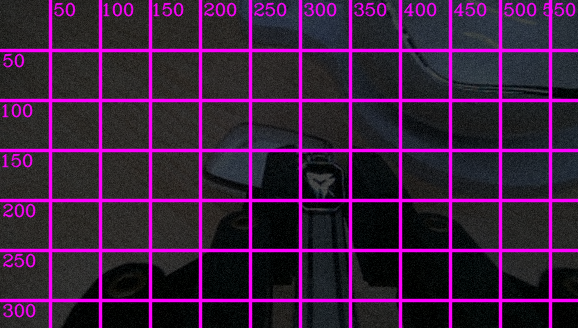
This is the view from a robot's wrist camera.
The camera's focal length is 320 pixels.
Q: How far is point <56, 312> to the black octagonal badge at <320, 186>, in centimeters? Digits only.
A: 14.1
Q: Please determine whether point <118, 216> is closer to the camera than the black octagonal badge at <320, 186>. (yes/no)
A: No.
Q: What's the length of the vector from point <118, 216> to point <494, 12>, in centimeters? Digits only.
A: 24.0
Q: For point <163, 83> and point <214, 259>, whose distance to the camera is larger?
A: point <163, 83>
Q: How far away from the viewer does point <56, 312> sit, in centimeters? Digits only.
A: 15.2
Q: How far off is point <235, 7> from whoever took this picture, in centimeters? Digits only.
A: 26.2
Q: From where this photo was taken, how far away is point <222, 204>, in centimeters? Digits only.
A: 17.4
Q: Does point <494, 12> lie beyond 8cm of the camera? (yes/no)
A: Yes.
